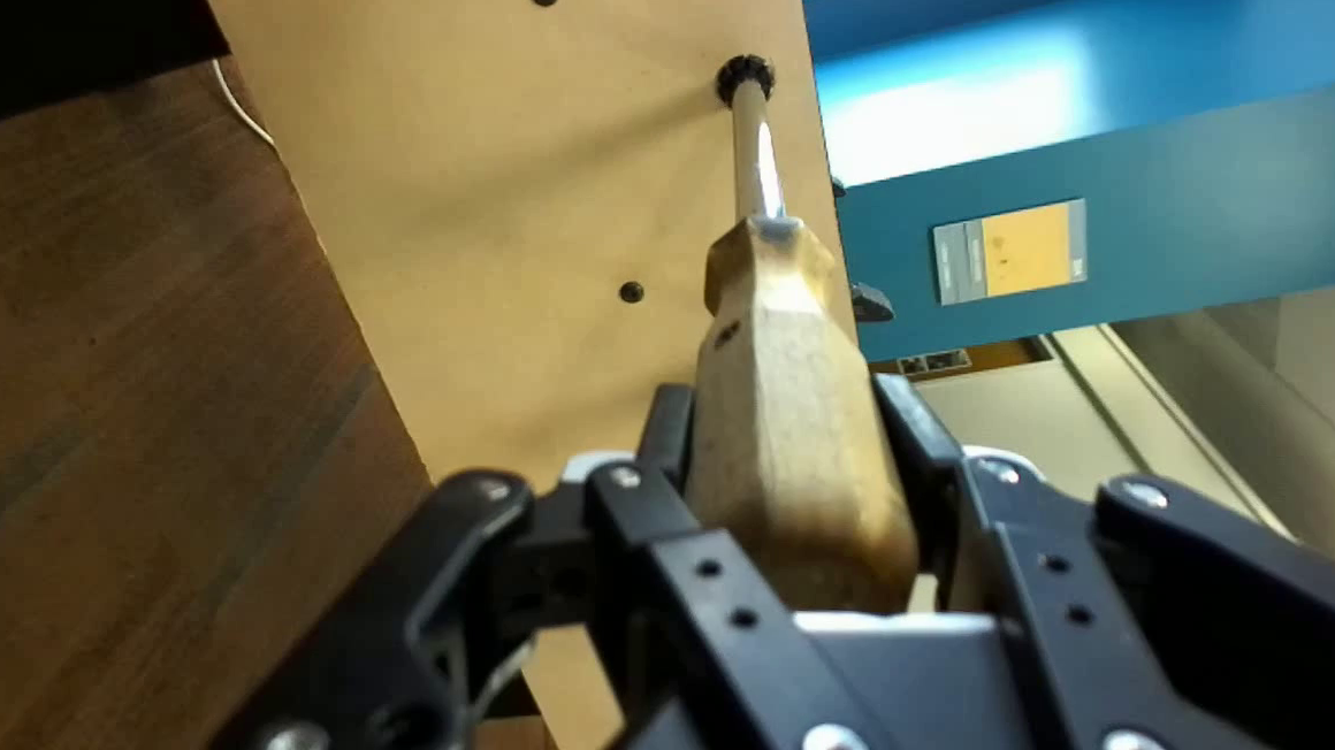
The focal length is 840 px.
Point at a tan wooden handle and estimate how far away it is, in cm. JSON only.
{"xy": [794, 483], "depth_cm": 12.4}
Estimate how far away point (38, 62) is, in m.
0.510
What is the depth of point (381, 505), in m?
1.667
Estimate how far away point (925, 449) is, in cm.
14.3
